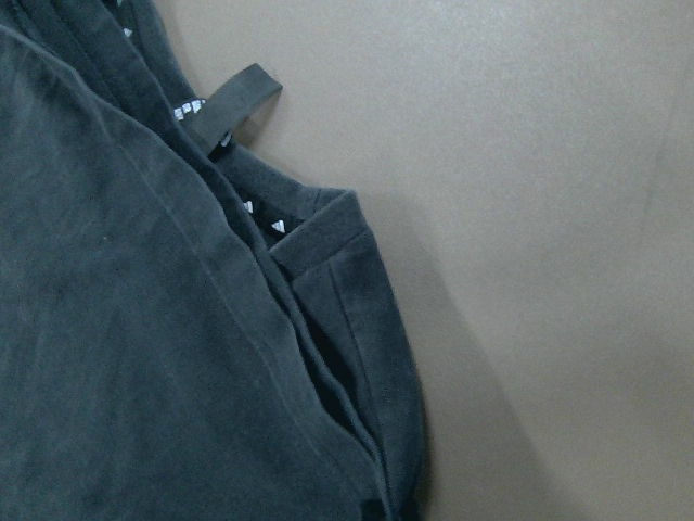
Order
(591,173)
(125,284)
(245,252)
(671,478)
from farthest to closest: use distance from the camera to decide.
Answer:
(125,284), (245,252), (591,173), (671,478)

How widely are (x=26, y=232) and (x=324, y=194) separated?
145 mm

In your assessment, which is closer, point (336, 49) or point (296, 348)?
point (296, 348)

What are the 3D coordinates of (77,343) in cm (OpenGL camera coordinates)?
(-11.5, -3.6, -21.3)

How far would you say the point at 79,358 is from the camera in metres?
0.21

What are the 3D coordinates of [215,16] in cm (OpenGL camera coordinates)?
(-6.2, 11.3, -23.3)

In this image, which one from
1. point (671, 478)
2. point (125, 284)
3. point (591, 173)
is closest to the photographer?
point (671, 478)

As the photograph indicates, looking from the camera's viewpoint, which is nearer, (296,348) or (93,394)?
(296,348)

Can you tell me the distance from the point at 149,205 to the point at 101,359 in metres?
0.07

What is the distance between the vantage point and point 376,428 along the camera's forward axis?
0.543 ft

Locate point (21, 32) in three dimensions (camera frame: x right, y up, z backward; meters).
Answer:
(-0.159, 0.110, -0.242)

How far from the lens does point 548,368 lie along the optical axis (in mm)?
161

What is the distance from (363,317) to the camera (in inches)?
6.72

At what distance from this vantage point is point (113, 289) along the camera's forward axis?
0.693 ft

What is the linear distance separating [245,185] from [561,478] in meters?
0.15

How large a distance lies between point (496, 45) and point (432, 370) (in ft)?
0.40

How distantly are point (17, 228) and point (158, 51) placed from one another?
105 millimetres

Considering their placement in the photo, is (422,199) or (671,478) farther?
(422,199)

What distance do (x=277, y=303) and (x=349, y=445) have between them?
5.5 cm

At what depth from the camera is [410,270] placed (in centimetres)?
18.2

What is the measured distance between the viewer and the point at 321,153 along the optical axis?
202 mm

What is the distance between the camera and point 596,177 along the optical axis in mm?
166

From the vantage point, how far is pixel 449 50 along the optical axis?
0.19 meters
